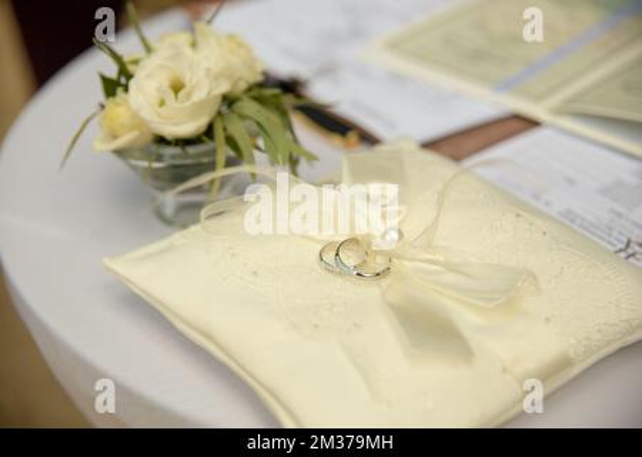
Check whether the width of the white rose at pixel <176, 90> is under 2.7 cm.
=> no
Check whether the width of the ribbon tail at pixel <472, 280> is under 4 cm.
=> yes
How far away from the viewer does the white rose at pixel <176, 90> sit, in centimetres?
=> Its depth is about 63.3 cm.
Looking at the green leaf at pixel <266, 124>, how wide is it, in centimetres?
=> 1.1 cm or so.
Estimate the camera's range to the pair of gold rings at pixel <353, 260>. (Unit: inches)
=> The camera is 22.9 in from the pair of gold rings at pixel <353, 260>.
